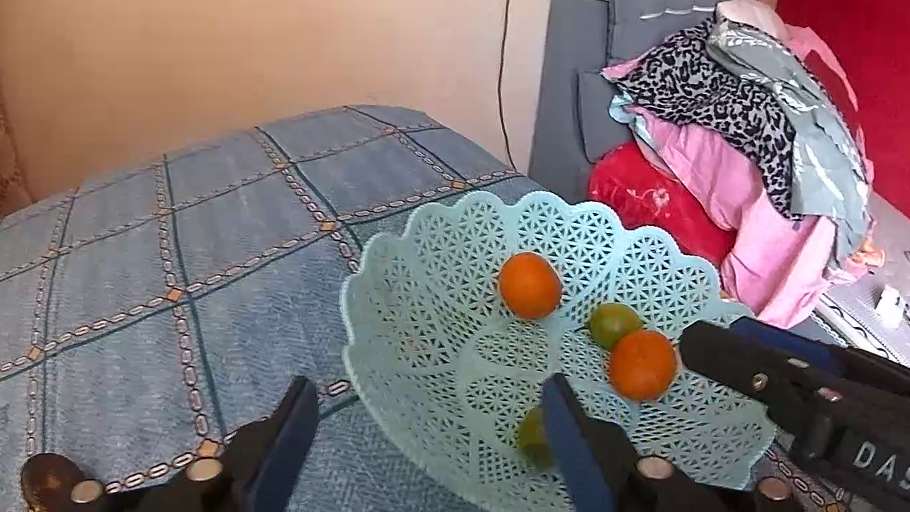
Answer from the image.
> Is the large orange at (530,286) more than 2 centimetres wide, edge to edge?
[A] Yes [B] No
[A]
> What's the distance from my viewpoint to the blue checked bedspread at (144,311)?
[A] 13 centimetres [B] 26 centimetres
[B]
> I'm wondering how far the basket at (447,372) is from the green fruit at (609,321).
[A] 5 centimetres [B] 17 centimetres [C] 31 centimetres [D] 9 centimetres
[D]
